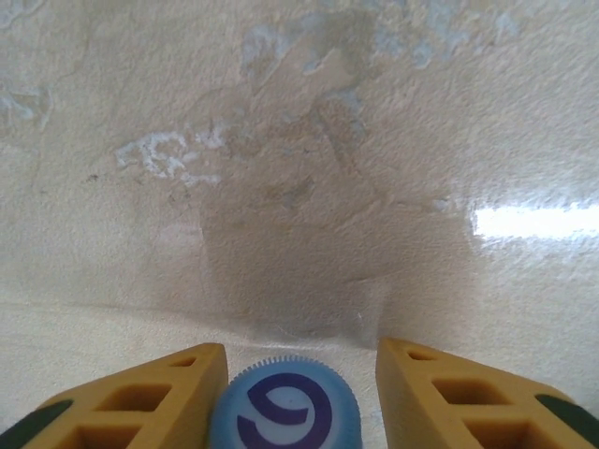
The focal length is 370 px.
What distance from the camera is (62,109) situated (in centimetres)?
7.8

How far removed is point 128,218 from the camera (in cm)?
8.9

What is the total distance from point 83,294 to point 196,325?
0.034 metres

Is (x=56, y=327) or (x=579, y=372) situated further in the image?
(x=56, y=327)

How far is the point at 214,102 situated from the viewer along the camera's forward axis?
0.072 meters

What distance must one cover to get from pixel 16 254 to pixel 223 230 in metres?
0.063

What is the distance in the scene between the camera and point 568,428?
53mm

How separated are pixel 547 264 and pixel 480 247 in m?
0.015

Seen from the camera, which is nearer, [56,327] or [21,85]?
[21,85]

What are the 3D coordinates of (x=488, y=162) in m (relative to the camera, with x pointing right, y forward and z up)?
(0.037, 0.070, 0.012)

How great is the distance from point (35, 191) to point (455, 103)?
0.319 feet

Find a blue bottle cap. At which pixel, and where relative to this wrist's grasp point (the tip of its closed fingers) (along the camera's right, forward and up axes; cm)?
(286, 411), offset (-0.3, -2.1, -0.4)

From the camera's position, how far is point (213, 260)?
92 mm

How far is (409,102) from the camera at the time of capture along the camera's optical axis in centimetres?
6.7

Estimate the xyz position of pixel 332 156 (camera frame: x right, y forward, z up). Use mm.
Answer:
(7, 74, 13)

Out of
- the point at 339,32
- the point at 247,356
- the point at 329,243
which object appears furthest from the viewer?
the point at 247,356

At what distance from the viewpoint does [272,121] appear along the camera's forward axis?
72mm

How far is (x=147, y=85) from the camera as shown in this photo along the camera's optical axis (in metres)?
0.072
